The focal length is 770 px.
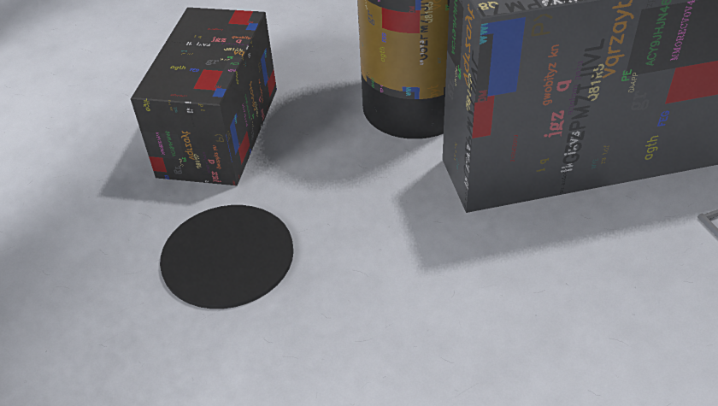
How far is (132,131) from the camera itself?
638 millimetres

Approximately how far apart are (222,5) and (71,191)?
27.6 centimetres

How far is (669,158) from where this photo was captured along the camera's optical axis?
22.11 inches

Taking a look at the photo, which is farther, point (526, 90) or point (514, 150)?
point (514, 150)

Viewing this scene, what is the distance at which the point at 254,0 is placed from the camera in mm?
777

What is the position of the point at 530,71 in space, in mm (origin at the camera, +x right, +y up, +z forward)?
(106, 82, 476)

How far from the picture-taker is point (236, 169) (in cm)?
57.9

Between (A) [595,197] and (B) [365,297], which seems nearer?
(B) [365,297]

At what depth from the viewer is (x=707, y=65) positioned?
505 mm

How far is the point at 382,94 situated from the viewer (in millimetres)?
596

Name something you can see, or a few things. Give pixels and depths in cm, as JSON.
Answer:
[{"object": "coaster", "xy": [226, 256], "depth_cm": 53.1}, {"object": "box", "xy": [207, 96], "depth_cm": 53.8}]

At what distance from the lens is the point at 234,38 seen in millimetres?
588

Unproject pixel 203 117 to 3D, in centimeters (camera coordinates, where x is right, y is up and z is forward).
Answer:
(-10.9, 6.0, 54.1)

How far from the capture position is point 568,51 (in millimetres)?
471

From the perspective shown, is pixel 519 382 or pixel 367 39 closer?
pixel 519 382

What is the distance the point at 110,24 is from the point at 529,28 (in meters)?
0.466

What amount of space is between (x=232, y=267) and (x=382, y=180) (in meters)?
0.135

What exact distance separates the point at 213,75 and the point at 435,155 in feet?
0.591
